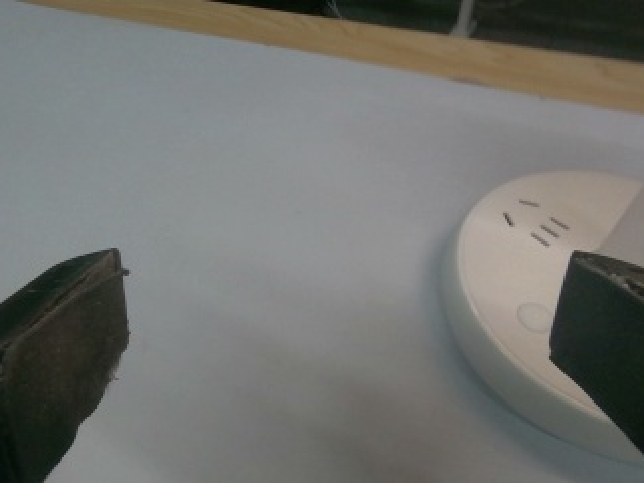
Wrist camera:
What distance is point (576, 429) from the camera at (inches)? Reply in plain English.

It's about 5.9 inches away.

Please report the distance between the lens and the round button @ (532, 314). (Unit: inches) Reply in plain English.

6.3 inches from the camera.

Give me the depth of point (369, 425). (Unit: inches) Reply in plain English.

6.5 inches from the camera.

